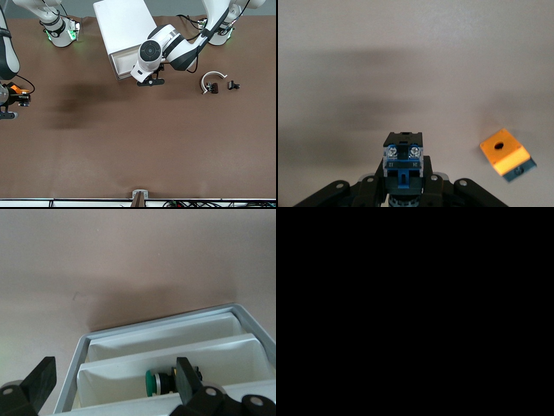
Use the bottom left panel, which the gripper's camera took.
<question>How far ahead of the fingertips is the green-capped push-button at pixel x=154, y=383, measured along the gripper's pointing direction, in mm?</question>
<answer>113 mm forward.</answer>
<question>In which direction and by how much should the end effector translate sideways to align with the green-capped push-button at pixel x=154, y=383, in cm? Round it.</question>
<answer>Looks like 5 cm to the right.</answer>
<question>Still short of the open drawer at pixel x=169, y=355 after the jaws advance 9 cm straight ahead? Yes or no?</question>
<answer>yes</answer>
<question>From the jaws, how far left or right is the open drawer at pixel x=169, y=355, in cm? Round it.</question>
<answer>From here, 7 cm to the right.</answer>
